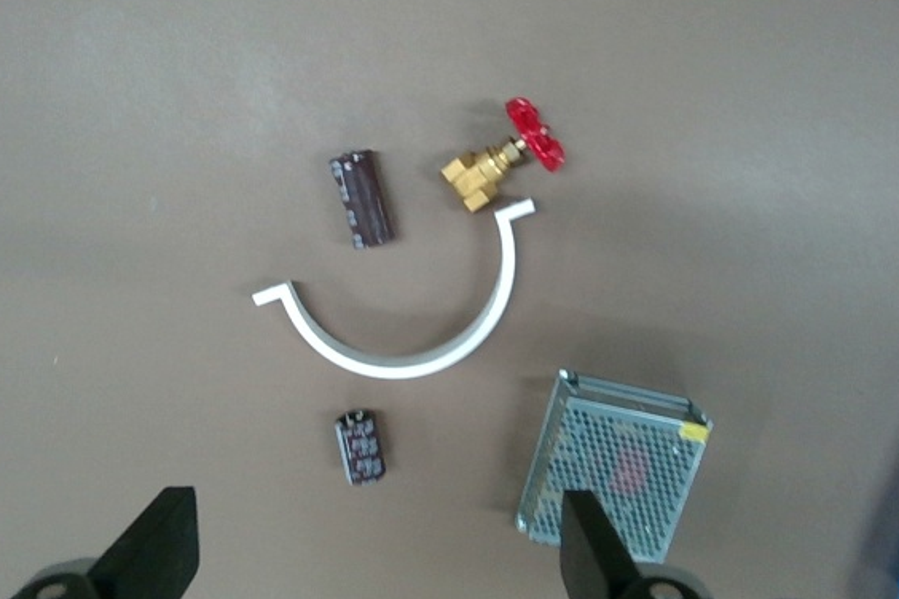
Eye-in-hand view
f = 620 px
fingertip plane to the brass valve seen at (506, 168):
242 mm.
the larger capacitor seen at (361, 199) left-right offset:
27 mm to the left.
axial distance tip to the larger capacitor seen at (361, 199):
244 mm.
the brass valve seen at (506, 168) side relative to gripper (left/right):
Right.
the small capacitor seen at (361, 448) L/R:
Left.
the brass valve seen at (506, 168) offset above or below gripper aim (wrist camera):
119 mm up.
